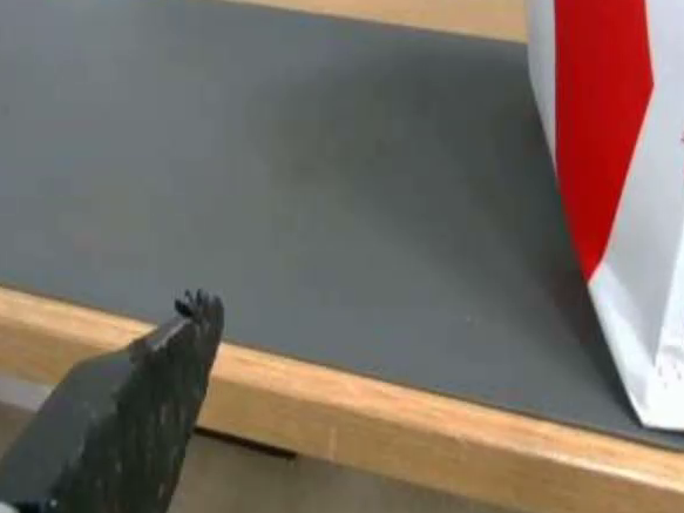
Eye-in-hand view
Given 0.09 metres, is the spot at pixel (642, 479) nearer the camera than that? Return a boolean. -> false
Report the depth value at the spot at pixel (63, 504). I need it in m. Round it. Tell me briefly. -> The depth of the spot at pixel (63, 504) is 0.08 metres.
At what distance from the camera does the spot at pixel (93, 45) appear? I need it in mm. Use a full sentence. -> The range from the camera to the spot at pixel (93, 45) is 507 millimetres.
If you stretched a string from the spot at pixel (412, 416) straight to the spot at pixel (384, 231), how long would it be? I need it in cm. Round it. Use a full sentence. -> The estimated distance from the spot at pixel (384, 231) to the spot at pixel (412, 416) is 10 centimetres.
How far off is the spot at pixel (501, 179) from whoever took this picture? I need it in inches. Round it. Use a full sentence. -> Looking through the camera, the spot at pixel (501, 179) is about 14 inches away.
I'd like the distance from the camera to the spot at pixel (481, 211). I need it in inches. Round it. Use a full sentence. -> Relative to the camera, the spot at pixel (481, 211) sits at a depth of 13 inches.
